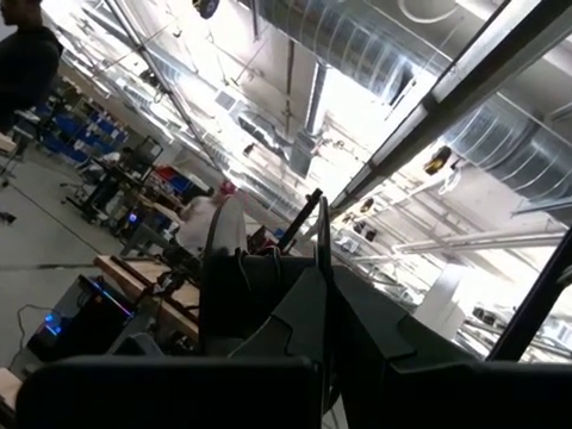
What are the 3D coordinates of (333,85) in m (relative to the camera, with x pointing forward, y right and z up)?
(3.574, 0.434, 1.194)

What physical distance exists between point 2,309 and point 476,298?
497.7cm

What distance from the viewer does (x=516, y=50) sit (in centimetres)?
125.5

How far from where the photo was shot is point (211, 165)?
5.779 metres

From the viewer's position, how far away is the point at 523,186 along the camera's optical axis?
8.384 feet

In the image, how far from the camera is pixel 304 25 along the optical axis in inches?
103.16

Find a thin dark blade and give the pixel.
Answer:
(319, 227)

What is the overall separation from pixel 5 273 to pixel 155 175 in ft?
9.930

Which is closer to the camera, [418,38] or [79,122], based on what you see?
[418,38]

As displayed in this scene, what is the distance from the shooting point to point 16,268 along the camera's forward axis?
3021 mm

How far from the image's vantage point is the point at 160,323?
6.870ft

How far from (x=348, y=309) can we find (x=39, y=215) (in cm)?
531.4

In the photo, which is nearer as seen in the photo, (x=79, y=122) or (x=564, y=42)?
(x=564, y=42)

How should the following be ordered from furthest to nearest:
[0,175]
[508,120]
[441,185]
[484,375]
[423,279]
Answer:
[423,279] > [0,175] > [441,185] > [508,120] > [484,375]

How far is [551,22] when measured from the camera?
109.0 centimetres

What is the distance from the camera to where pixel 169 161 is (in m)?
5.773

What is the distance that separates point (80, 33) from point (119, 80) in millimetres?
836

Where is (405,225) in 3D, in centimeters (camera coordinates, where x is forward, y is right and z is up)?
(543.6, 168.6, -16.1)
